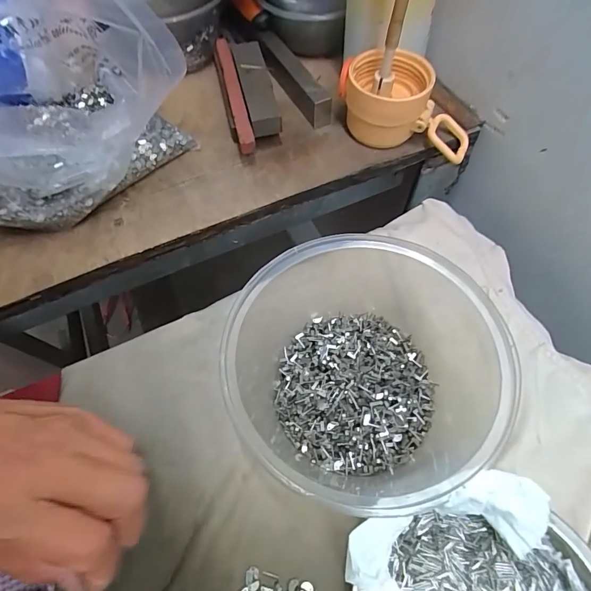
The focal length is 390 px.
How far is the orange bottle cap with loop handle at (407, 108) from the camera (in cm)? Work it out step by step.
Edge pixels: (348, 130), (465, 130)
True size: about 9.3 cm
Size in the image = 465 - 348 = 117 px
Depth = focal length * true size / size in the image = 390 * 9.3 / 117 = 31.0 cm
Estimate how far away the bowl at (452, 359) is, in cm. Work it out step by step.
Edge pixels: (219, 374), (520, 374)
True size: about 18.0 cm
Size in the image = 520 - 219 = 301 px
Depth = focal length * true size / size in the image = 390 * 18.0 / 301 = 23.3 cm
